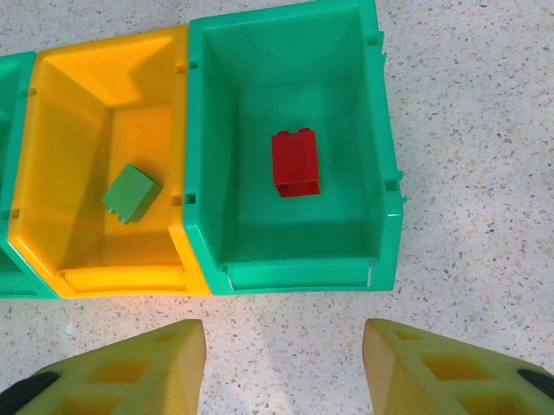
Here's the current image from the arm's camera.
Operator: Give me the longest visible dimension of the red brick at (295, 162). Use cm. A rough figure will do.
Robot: close to 5 centimetres
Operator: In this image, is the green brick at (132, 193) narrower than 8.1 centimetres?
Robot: yes
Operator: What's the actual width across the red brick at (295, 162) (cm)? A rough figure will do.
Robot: I'd say 3 centimetres.
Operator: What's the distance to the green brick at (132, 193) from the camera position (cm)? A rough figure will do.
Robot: The depth is 28 centimetres.
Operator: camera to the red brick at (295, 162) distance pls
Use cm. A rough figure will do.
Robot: The camera is 24 centimetres from the red brick at (295, 162).
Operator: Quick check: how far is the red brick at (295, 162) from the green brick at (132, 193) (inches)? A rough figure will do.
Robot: It's about 5 inches.
